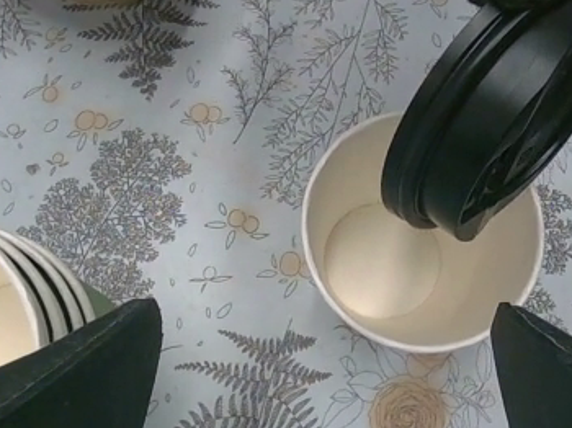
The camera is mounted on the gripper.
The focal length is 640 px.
Hey, is the lid near <520, 75> within 9.3 centimeters of your fingertips right now? Yes or no?
yes
I need to line up with the paper cup near <419, 291>. How far sideways? Use centimetres. Answer in a sentence.
That's 4.6 centimeters right.
Question for the scene: gripper goes 5 centimeters ahead in its facing direction — is the paper cup near <419, 291> still beyond it? Yes or no?
yes
